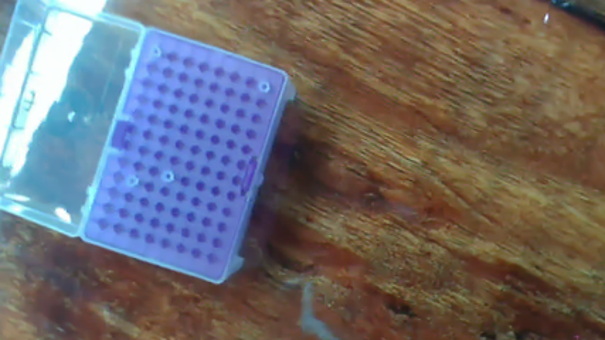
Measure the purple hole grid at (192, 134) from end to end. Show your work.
True span ≈ 12.2 cm
Opposite edges: (153, 263), (218, 50)
Span in the image = √((218 − 153)² + (263 − 50)²) = 223 px
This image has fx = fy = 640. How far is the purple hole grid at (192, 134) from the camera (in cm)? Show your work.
Distance = focal length × true span / span in the image = 640 × 12.2 / 223 = 35.0 cm
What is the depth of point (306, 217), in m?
0.395
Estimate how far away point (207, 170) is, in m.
0.351
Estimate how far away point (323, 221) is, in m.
0.395
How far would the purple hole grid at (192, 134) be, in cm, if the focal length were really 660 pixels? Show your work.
Distance = focal length × true span / span in the image = 660 × 12.2 / 223 = 36.1 cm
